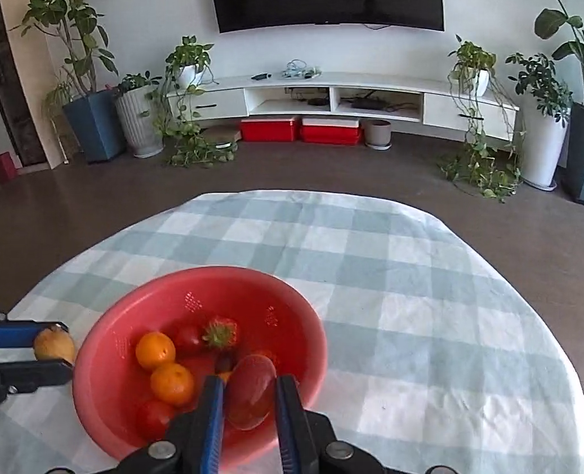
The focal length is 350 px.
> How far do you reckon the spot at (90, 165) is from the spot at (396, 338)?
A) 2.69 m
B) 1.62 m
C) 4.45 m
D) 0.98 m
A
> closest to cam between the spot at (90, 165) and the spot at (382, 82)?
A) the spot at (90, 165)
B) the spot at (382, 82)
B
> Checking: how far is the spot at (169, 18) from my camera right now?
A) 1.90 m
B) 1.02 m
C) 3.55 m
A
